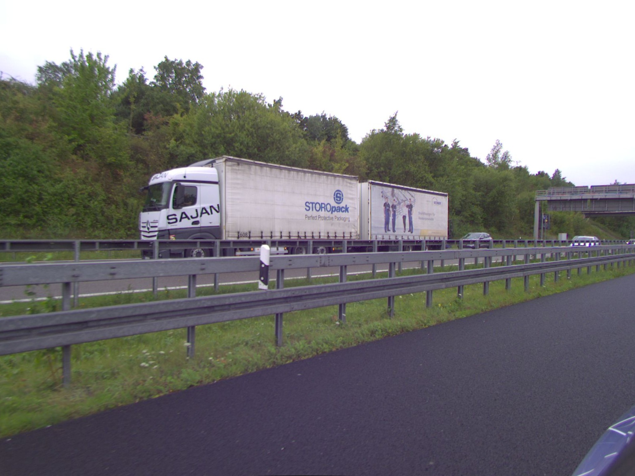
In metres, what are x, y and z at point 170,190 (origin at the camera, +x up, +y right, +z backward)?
(1.85, -5.94, -15.65)

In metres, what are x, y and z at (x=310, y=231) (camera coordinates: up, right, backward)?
(0.26, -0.33, -17.71)

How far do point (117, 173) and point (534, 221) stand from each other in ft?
223

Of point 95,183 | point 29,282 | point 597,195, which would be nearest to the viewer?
point 29,282

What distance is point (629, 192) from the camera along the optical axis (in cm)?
5479

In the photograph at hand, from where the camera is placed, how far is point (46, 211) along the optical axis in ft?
75.1

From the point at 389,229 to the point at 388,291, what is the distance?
15.5 meters

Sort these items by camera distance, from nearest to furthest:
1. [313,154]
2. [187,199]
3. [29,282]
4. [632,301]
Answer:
[29,282] < [632,301] < [187,199] < [313,154]

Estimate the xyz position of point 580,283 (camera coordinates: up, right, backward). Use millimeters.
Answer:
(-1393, 8455, -12960)

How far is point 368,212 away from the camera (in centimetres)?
2096

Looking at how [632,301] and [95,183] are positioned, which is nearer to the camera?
[632,301]

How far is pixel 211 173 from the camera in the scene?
14.5 m

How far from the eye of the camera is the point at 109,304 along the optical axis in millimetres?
6828

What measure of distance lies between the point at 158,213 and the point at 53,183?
45.4 feet

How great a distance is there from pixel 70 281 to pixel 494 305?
803cm

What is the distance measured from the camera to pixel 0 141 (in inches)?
834

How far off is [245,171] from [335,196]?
16.8ft

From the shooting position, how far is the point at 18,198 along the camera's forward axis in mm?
21711

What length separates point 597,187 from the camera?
57.6 metres

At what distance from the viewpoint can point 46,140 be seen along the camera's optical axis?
79.3 feet

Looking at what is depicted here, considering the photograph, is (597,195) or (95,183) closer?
(95,183)

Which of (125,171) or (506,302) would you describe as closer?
(506,302)

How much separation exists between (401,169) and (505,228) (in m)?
24.7
